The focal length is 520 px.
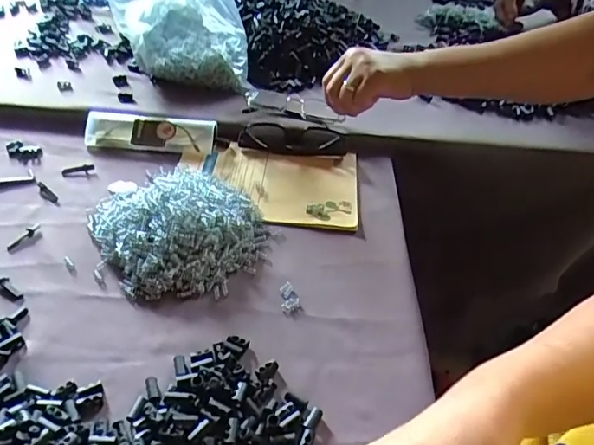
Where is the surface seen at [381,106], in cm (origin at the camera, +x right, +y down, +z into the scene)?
(10.4, -14.4, 64.7)

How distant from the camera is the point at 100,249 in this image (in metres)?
0.504

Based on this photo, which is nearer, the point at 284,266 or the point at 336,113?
the point at 284,266

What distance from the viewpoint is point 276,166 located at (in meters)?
0.626

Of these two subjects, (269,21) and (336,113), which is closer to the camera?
(336,113)

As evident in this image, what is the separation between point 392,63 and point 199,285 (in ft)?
1.112

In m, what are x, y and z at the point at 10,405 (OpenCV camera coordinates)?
(-0.208, 0.133, 0.380)

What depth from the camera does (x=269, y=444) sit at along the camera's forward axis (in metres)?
0.372

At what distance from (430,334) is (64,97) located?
0.691 metres

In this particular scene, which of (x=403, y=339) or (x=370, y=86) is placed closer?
(x=403, y=339)

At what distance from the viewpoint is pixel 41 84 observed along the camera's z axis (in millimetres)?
720

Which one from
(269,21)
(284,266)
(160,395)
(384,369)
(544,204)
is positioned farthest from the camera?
(269,21)

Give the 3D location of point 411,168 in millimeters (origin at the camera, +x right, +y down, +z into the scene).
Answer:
(152, -72, 696)

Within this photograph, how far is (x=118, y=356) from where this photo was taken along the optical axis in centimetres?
42.7

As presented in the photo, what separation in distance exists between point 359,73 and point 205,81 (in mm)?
230

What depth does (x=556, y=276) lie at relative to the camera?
81.7 centimetres

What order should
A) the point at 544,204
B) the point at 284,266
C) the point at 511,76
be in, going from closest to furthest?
the point at 284,266 → the point at 511,76 → the point at 544,204

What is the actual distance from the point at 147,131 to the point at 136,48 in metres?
0.147

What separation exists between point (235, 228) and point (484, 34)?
0.674m

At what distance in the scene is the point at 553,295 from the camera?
0.853m

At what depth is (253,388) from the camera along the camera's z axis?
40.2 centimetres

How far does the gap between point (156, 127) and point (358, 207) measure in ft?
0.864

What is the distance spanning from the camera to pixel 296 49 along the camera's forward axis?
2.510 ft
